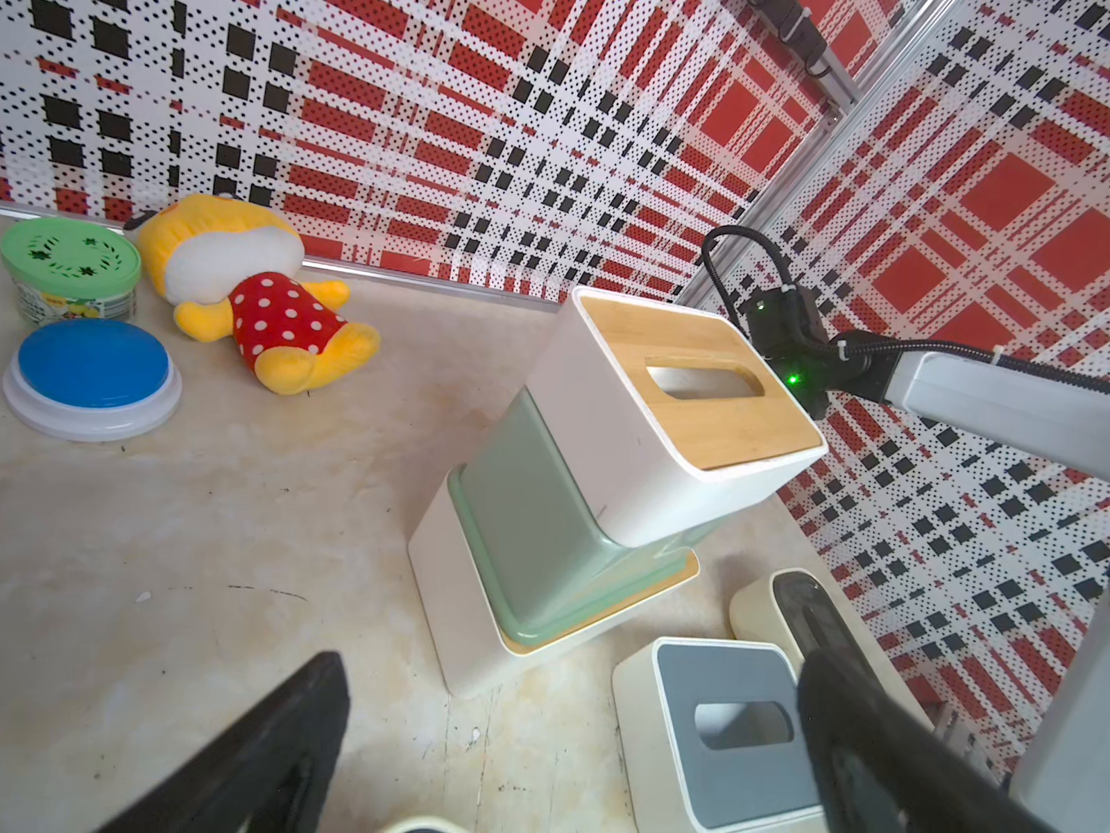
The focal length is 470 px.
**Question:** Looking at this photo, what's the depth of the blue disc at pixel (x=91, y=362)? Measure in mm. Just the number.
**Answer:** 314

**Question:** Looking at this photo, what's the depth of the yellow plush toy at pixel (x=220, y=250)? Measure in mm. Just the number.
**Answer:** 377

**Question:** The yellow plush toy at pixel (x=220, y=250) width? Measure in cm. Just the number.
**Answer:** 11.6

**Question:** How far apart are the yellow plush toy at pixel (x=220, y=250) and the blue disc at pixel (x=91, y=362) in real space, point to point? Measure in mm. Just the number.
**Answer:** 118

